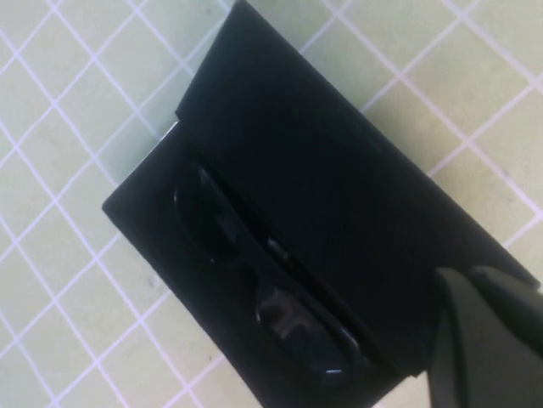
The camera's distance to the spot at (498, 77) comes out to 250 mm.
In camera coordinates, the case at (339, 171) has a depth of 217 mm.
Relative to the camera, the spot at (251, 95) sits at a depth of 234 mm.
